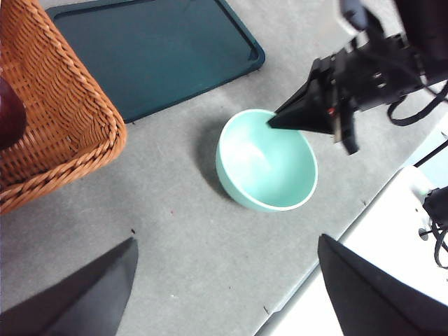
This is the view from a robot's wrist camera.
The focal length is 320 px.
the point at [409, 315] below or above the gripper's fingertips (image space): Below
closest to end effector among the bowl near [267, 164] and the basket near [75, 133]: The basket
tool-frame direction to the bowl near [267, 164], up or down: Down
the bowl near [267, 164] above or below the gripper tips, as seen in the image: Above
